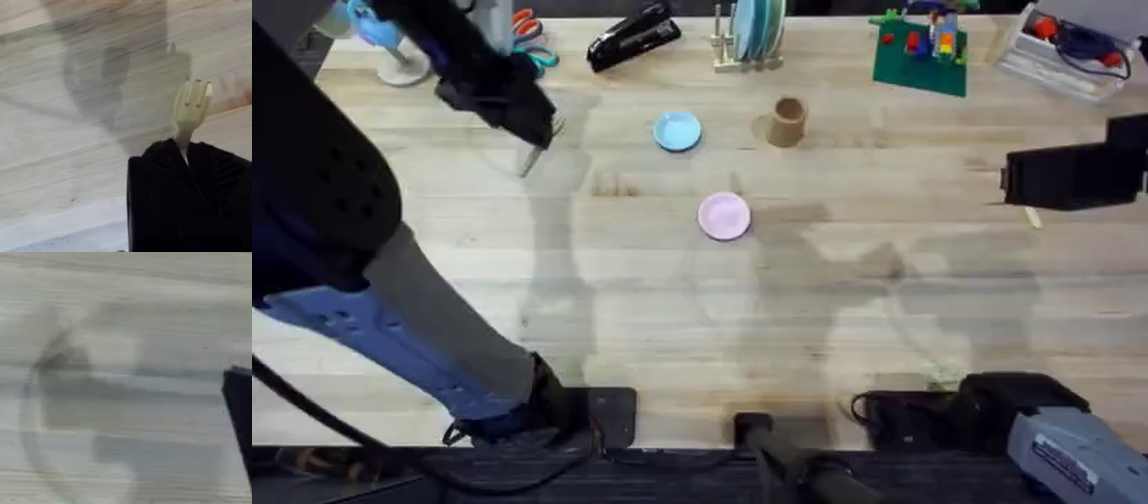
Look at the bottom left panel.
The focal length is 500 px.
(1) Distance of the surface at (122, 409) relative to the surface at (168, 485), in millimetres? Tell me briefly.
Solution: Around 81 mm.
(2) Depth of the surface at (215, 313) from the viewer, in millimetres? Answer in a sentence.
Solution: It's 454 mm away.
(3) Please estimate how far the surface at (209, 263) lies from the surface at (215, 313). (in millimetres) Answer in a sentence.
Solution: The distance is about 45 mm.
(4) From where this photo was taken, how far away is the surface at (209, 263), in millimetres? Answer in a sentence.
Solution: I'd say 448 mm.
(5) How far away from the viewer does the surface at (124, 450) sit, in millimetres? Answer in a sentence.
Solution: That's 457 mm.
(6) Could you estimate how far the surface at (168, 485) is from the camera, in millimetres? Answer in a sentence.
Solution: It's about 465 mm away.
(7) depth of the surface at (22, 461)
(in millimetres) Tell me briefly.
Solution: Maybe 447 mm.
